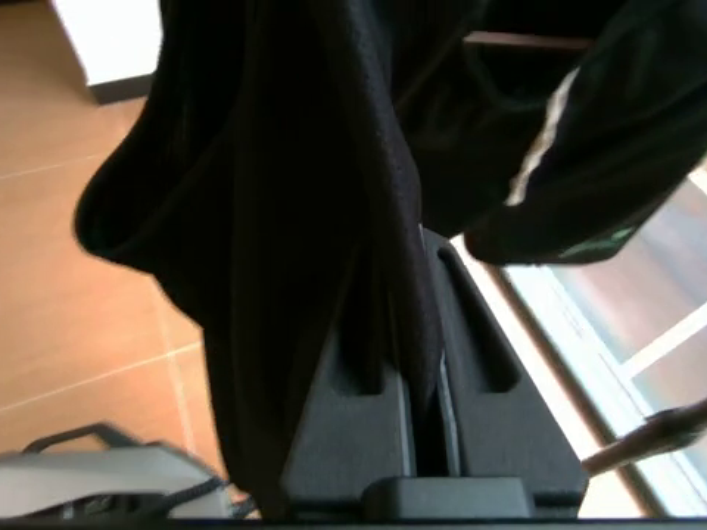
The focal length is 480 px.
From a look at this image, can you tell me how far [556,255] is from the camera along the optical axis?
0.595m

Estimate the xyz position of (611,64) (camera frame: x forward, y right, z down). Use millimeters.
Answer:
(376, 210, -163)

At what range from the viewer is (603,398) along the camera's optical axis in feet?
4.034

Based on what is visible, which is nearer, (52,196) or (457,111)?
(457,111)

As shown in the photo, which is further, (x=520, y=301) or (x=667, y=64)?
(x=520, y=301)

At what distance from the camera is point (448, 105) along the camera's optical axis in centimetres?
39.6

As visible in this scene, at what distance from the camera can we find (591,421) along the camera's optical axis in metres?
1.203

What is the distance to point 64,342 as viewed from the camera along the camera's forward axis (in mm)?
1313

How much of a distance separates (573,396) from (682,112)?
39.81 inches

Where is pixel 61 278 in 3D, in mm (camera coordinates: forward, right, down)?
(1425, -871, 41)

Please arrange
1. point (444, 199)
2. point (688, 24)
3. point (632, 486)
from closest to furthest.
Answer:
1. point (688, 24)
2. point (444, 199)
3. point (632, 486)

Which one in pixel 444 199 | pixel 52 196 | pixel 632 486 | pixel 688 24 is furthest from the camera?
pixel 52 196

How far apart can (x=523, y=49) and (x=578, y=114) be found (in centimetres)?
8.8

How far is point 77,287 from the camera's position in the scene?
1.410 metres

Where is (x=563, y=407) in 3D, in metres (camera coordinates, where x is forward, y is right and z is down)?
(1.215, 0.546, 0.370)

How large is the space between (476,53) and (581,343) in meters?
1.174

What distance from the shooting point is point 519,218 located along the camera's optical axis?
0.553 meters

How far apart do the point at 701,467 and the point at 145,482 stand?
1.269 m

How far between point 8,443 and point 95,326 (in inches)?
13.38

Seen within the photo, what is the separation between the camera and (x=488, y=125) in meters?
0.412

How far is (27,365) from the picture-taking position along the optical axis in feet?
4.164

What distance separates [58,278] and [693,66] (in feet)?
5.169
